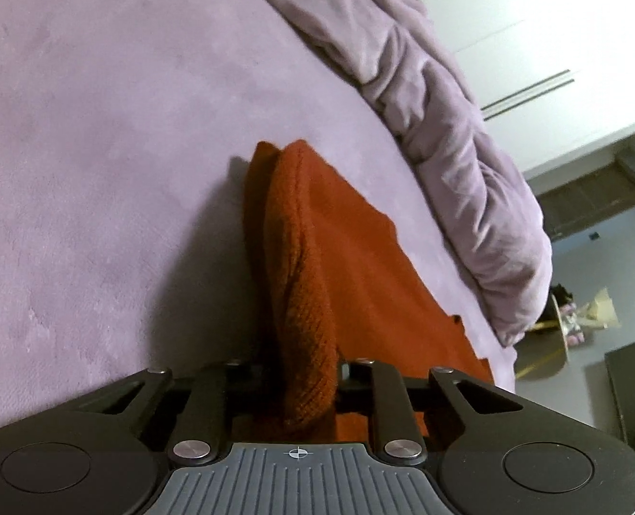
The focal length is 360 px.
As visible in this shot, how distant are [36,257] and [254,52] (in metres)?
0.268

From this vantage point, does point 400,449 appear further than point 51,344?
No

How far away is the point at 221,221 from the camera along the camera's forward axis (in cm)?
17.5

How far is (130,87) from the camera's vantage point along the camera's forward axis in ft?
0.498

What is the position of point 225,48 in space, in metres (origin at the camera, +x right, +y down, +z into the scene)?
(-0.072, -0.169, 0.246)

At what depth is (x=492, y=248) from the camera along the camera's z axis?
55.5 cm

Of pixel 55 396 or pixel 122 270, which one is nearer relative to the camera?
pixel 55 396

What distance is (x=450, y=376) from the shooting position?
0.093 m

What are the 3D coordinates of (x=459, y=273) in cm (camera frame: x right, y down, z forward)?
(24.6, 2.7, 58.1)

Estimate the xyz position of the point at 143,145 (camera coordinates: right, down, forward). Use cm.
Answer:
(-8.2, -5.4, 14.9)

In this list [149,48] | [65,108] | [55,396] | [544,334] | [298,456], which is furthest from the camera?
[544,334]

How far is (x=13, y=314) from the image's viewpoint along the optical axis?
0.079 meters

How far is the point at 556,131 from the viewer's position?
68.00 inches

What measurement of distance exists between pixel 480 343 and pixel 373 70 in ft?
1.527

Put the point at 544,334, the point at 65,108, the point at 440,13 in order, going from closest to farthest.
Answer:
1. the point at 65,108
2. the point at 440,13
3. the point at 544,334

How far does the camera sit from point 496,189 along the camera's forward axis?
563 mm

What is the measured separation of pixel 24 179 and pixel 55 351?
0.207ft

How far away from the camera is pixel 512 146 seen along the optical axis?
6.160 feet

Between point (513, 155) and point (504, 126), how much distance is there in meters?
0.197

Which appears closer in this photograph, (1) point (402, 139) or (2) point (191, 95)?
(2) point (191, 95)

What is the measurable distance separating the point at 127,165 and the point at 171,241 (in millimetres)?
40

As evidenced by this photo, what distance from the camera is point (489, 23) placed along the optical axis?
1.513 metres

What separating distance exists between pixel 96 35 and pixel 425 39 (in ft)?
1.941
